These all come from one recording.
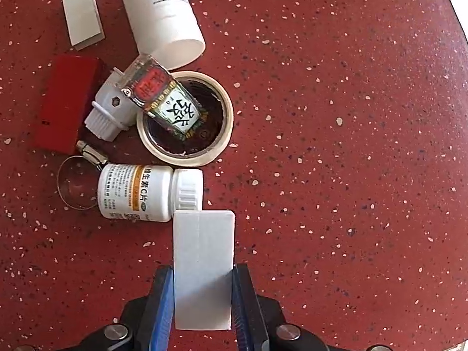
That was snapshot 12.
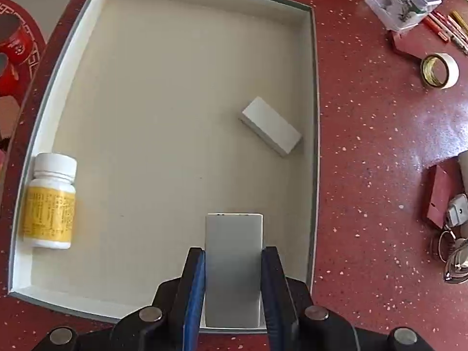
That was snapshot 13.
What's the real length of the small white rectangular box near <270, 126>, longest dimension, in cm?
5.1 cm
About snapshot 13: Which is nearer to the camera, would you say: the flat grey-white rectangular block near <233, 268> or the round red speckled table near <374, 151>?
The flat grey-white rectangular block
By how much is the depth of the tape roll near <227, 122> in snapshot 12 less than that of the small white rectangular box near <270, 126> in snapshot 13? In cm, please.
4.0 cm
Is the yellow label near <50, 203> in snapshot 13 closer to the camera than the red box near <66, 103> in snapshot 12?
Yes
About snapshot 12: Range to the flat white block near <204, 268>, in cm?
11.7 cm
